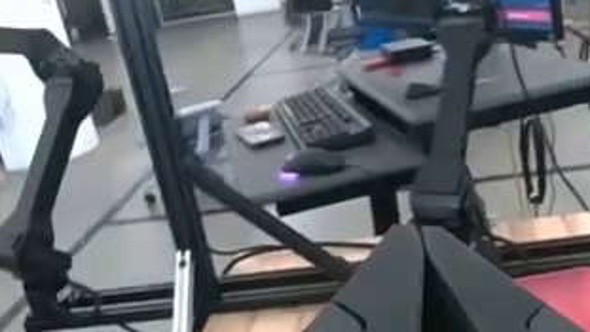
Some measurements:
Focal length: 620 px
Q: How do pixel (304, 133) and pixel (397, 16) compare, which is closer to the camera? Reply in plain English.
A: Should be pixel (397, 16).
Q: Determine whether pixel (554, 25) is positioned at a distance of less than 30 in from the camera. Answer yes or no.
A: no
Q: am i right that pixel (446, 141) is further from camera than pixel (507, 0)
Answer yes or no.
A: no
Q: Between pixel (93, 238) and pixel (554, 25), how far is it (inches)? Reply in plain English.
A: It's about 108.9 in.
Q: Next, the distance between pixel (304, 133) and pixel (147, 128). (in inches) Reply in plain English.
A: ~21.7 in
